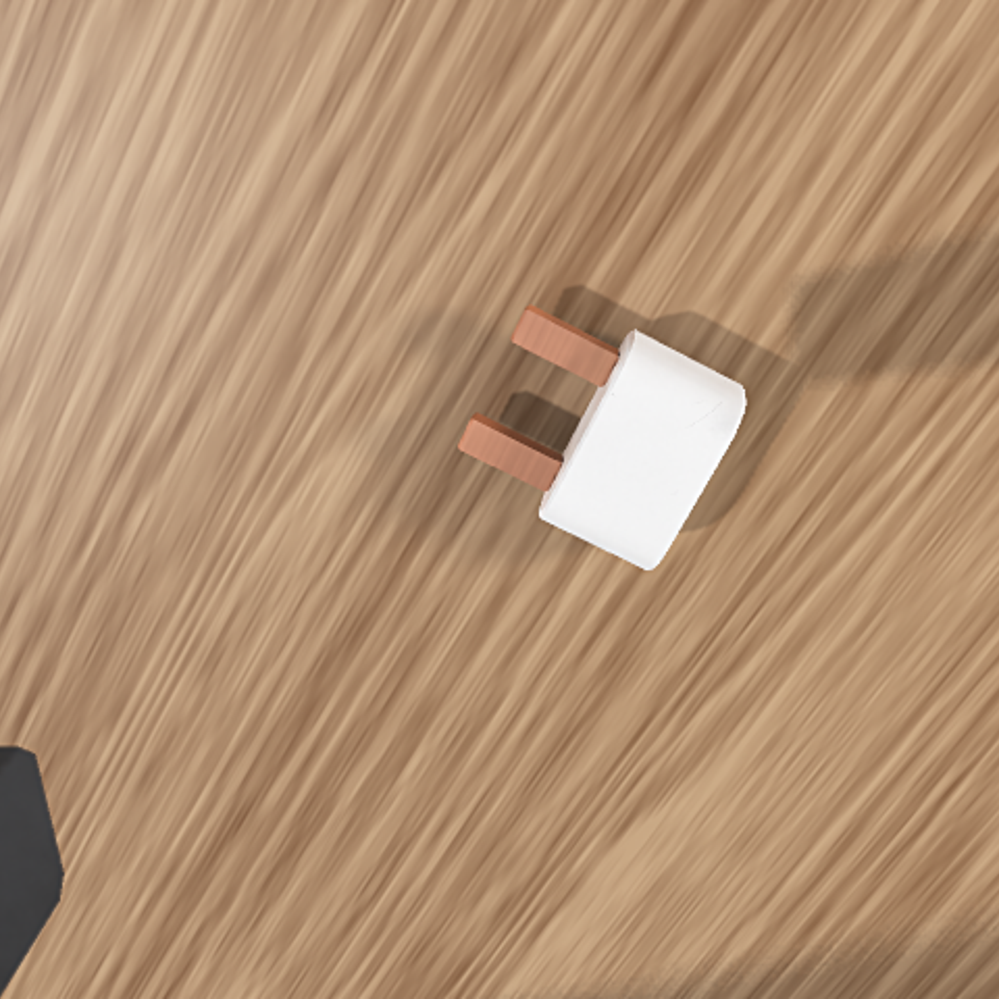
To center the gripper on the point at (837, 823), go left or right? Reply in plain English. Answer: Measured against the claw, the point at (837, 823) lies right.
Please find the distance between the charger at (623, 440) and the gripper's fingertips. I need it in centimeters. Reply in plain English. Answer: From the end effector fingertips to the charger at (623, 440) it is 9.9 cm.
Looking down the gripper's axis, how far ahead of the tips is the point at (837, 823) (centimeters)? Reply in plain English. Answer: The approach-axis offset between the TCP and the point at (837, 823) is 11.7 cm.
